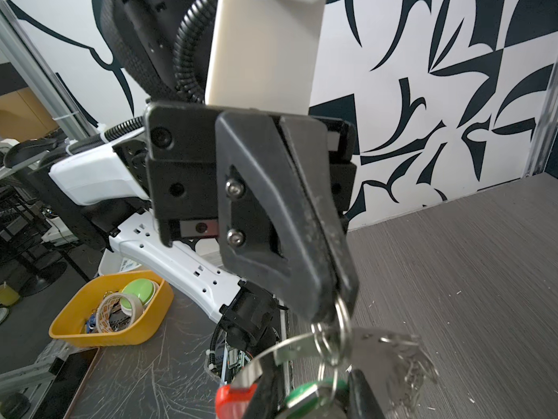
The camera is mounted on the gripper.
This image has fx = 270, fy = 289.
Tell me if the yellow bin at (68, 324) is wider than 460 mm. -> no
